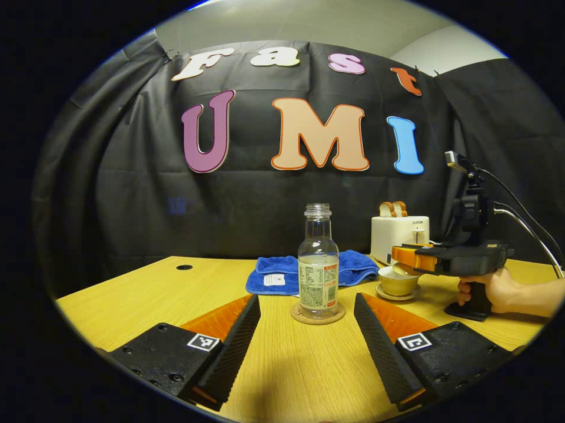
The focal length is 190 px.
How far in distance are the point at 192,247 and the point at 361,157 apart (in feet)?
2.27

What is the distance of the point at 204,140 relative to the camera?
58.4 cm

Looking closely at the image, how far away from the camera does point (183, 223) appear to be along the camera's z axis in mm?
602

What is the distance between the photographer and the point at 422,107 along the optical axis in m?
0.54

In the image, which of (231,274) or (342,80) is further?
(342,80)

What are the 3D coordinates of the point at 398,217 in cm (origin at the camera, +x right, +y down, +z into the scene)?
(30.9, 1.6, 43.6)

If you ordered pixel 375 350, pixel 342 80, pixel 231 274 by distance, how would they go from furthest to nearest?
pixel 342 80 → pixel 231 274 → pixel 375 350

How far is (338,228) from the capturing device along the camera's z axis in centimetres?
59.1

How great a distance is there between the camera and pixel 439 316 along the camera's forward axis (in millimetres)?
168

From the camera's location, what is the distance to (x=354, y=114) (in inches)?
22.45

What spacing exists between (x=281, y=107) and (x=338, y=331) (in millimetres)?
718

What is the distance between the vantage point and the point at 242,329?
9.6cm

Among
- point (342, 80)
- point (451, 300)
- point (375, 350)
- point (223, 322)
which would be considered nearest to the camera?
point (375, 350)

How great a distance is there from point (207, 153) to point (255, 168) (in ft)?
0.60

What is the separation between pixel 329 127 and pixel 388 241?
460 mm

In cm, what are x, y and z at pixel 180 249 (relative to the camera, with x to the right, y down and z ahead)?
(-37.7, 15.3, 60.8)

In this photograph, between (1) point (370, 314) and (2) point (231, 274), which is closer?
(1) point (370, 314)

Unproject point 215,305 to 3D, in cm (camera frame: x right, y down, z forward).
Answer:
(-12.7, 19.1, 28.7)

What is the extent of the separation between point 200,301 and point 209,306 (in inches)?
1.18

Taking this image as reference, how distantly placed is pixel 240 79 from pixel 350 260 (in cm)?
87.2

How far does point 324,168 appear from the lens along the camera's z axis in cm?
58.6

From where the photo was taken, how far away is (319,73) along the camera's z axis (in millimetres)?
576

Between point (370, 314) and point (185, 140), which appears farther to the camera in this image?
point (185, 140)
